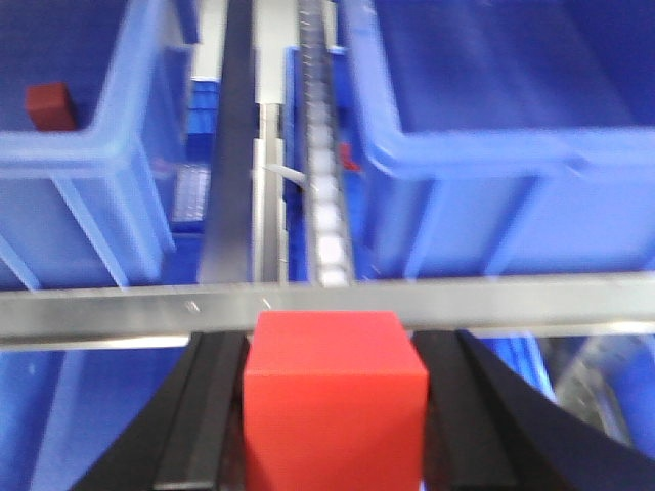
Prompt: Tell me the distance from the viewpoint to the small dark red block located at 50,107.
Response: 19.4 inches

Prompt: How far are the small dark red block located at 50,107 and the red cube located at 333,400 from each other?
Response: 19.9 inches

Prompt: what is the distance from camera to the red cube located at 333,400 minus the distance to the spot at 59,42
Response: -20.1 inches

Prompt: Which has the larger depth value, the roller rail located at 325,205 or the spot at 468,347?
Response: The roller rail located at 325,205

